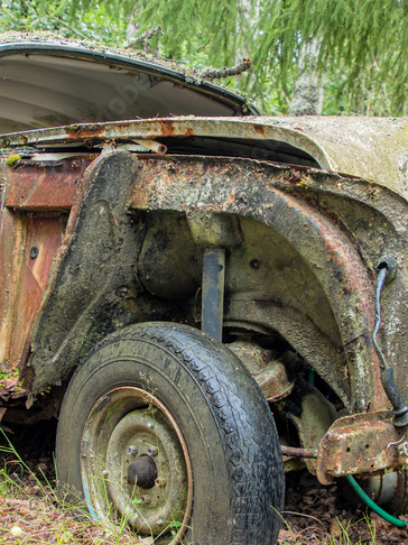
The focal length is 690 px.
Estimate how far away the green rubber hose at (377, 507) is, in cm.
291.6
